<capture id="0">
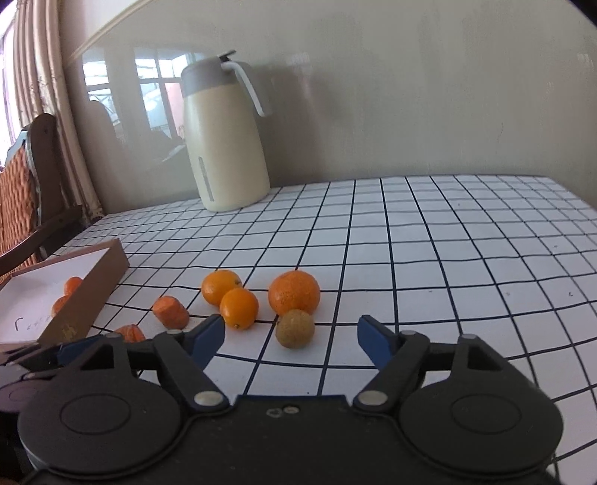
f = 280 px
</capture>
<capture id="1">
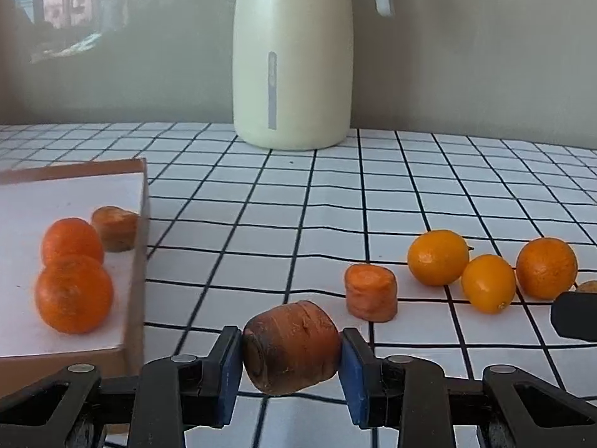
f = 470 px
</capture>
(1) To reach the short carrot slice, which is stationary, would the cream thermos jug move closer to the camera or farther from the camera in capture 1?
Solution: closer
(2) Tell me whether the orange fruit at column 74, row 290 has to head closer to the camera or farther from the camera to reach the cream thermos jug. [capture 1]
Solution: farther
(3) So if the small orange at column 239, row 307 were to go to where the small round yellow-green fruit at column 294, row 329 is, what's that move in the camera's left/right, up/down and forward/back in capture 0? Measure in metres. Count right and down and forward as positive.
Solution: (0.042, 0.009, -0.028)
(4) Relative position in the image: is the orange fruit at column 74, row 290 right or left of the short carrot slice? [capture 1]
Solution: left
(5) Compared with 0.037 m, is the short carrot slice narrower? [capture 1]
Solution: yes
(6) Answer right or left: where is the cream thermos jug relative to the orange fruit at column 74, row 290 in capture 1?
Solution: right
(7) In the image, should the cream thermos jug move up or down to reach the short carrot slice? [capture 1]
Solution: down
